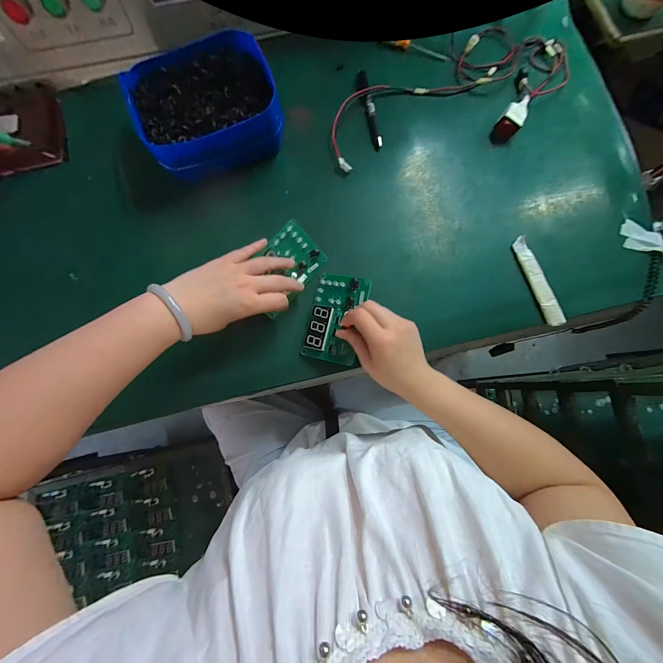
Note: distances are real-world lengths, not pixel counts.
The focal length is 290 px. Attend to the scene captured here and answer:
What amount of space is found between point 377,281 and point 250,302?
0.205m

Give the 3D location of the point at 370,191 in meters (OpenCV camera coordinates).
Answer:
(0.063, -0.227, 0.464)

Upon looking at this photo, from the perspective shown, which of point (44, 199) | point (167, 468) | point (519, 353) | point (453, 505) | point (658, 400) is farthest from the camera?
point (519, 353)

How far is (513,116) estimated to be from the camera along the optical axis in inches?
16.85

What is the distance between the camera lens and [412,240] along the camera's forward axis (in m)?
0.435

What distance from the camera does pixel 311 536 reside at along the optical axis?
0.218 m

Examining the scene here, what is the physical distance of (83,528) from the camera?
2.563 ft

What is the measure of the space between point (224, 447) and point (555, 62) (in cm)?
89.5

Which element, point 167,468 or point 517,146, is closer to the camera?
point 517,146

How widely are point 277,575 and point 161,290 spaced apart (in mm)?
263

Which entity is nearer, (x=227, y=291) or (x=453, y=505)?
(x=453, y=505)

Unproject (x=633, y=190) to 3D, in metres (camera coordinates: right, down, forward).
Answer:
(0.472, -0.220, 0.447)

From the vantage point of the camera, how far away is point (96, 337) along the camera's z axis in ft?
0.823

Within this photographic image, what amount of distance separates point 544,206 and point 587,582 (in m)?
0.460

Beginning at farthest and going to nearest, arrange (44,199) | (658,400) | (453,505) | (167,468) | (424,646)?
(167,468)
(658,400)
(44,199)
(453,505)
(424,646)

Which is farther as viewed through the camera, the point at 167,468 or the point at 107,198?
the point at 167,468

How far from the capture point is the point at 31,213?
0.427 meters

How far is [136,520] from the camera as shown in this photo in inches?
30.67

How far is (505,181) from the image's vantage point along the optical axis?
450 millimetres

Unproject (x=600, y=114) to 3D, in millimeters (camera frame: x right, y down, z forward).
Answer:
(436, -351, 463)

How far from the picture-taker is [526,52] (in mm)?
473

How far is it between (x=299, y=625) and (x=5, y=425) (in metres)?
0.243

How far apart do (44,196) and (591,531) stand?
0.747m
